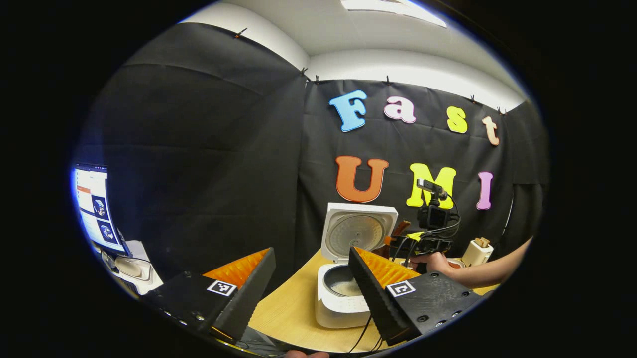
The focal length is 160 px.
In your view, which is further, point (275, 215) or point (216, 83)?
point (275, 215)

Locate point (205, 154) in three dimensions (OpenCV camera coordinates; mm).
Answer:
(-499, -128, 569)

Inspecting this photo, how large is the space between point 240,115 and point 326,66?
3.823ft

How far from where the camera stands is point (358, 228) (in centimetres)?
47.7

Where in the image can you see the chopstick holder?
(477, 252)

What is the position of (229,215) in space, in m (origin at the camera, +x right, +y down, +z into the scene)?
(-0.434, 0.198, 0.677)

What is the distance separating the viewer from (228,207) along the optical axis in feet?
2.215

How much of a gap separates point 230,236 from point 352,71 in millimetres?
1692

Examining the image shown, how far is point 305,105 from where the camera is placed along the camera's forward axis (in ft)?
3.585

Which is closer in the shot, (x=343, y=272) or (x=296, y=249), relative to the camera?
(x=343, y=272)

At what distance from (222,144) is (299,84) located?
0.804 m

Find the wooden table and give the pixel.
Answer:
[293,308]

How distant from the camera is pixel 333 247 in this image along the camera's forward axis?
49.7 cm

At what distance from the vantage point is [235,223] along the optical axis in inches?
27.52

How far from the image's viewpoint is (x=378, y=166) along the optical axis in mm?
941

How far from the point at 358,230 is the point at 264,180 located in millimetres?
587

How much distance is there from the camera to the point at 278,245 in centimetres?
90.8

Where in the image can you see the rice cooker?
(341, 296)

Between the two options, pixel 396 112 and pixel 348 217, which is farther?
pixel 396 112

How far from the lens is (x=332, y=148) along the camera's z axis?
1.050 m
